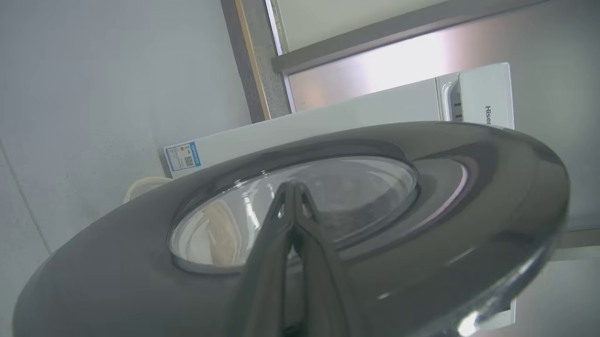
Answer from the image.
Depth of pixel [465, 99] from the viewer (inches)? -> about 16.8 inches
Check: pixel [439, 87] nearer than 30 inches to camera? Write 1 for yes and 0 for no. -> 1
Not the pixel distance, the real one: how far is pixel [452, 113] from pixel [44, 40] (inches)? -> about 33.0 inches
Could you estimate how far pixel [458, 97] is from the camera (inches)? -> about 16.8 inches
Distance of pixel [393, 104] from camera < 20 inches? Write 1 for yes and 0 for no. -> 1
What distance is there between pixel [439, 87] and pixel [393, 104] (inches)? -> about 3.6 inches
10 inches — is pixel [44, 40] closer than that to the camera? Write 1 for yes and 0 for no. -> 0
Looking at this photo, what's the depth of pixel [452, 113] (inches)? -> about 16.8 inches
